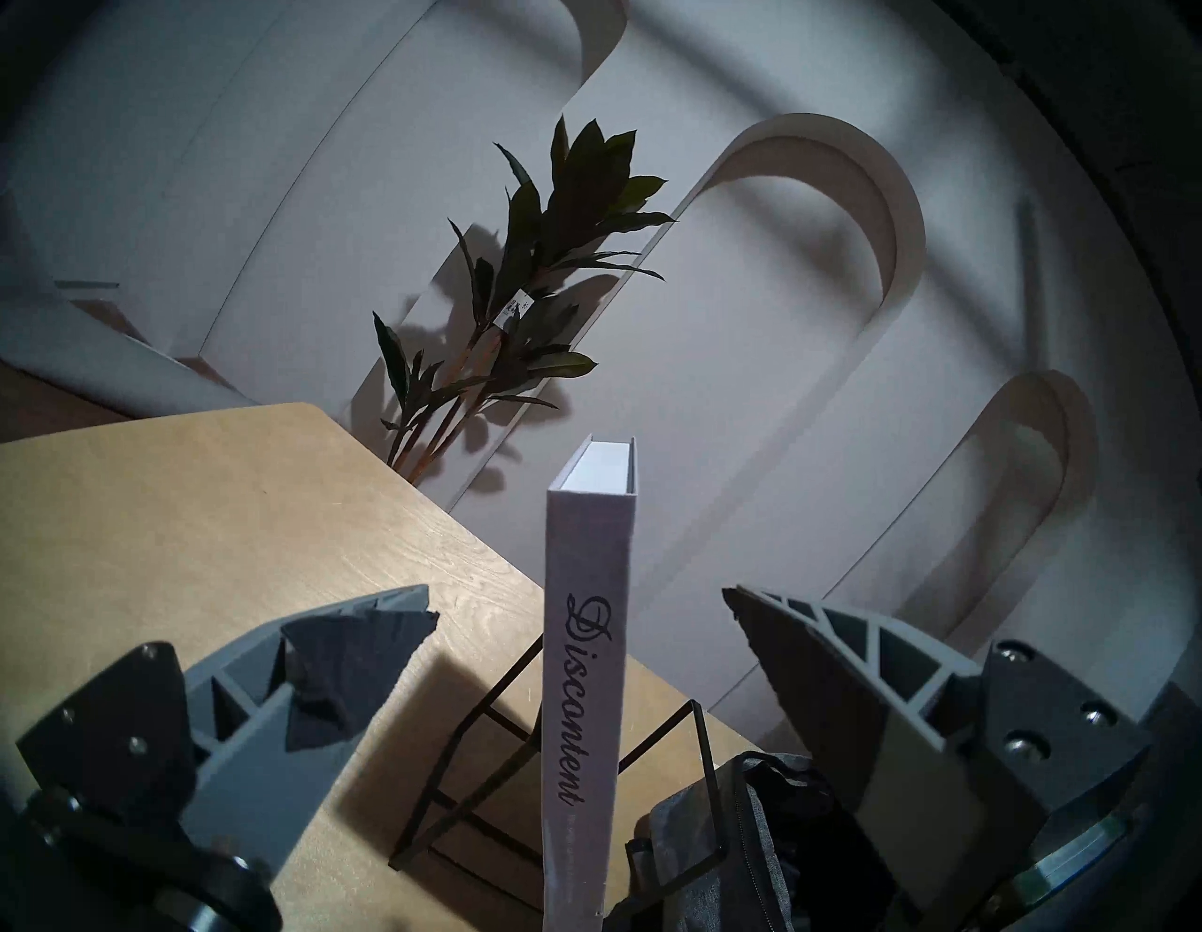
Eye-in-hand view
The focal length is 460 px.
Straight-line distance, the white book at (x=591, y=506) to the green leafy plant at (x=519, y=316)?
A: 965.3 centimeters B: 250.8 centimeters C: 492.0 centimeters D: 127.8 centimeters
D: 127.8 centimeters
